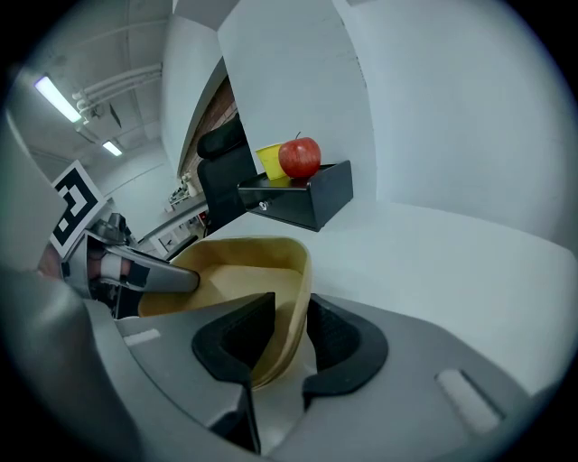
What's the depth to pixel 298,248? Answer in millimeters.
123
Depth to pixel 167,238, please. Answer in millimeters.
2420
how far away is pixel 167,187 from the camera in this shot
Answer in millimeters.
3728
Tell me the distance from the viewpoint to pixel 338,107. Answer in millimeters.
195
how far away is pixel 343,126 from the camera in this shot
Answer in millimeters.
210
Which is further into the scene, pixel 207,207 or pixel 379,227?
pixel 207,207
Please determine how far apart pixel 298,248 and pixel 167,187 are. Answer in millimeters.
5786
